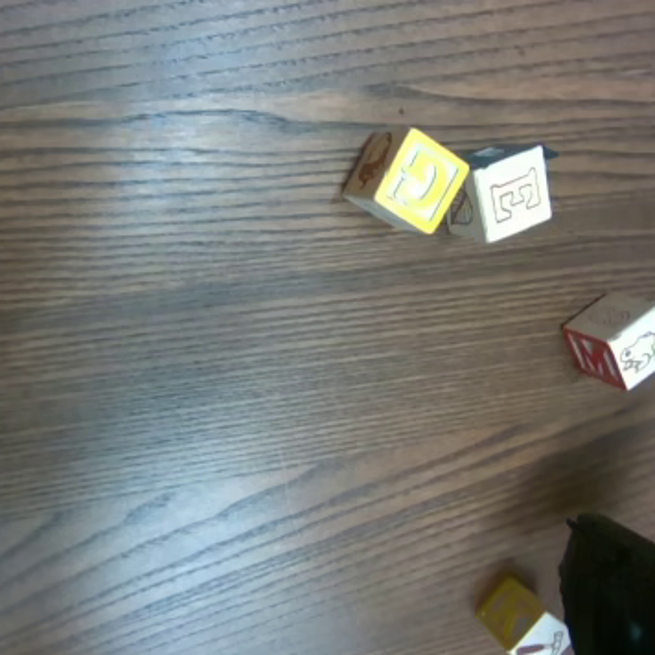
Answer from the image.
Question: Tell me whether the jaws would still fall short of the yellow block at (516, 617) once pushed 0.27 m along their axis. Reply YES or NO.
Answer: NO

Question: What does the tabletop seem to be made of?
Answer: Brown grained wood

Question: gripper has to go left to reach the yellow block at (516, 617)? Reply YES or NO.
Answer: NO

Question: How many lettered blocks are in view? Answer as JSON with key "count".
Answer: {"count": 4}

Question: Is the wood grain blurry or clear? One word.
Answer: Clear

